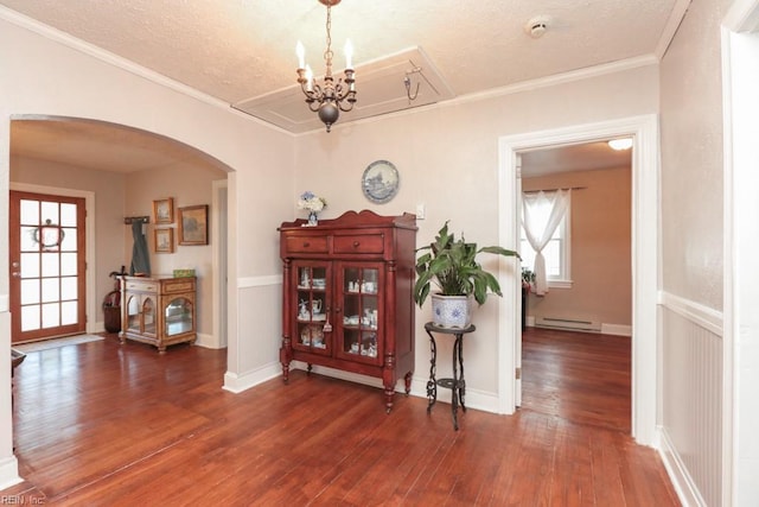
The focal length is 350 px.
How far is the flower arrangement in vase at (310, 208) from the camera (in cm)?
319.7
